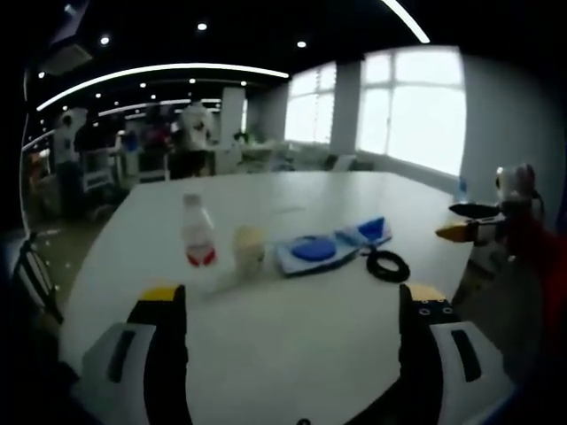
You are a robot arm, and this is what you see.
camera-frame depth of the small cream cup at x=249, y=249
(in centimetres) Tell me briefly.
The depth of the small cream cup at x=249, y=249 is 30.7cm.

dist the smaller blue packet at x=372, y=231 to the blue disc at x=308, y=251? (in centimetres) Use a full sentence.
Taking depth into account, the smaller blue packet at x=372, y=231 and the blue disc at x=308, y=251 are 22.0cm apart.

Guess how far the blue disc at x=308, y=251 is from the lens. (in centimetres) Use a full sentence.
From the viewpoint of this photo, the blue disc at x=308, y=251 is 40.8cm away.

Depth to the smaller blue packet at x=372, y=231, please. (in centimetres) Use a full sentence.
Along the camera's viewing axis, the smaller blue packet at x=372, y=231 is 50.5cm out.

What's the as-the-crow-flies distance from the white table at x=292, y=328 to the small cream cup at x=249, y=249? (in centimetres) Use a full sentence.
In the real scene, the white table at x=292, y=328 and the small cream cup at x=249, y=249 are separated by 14.8cm, point to point.

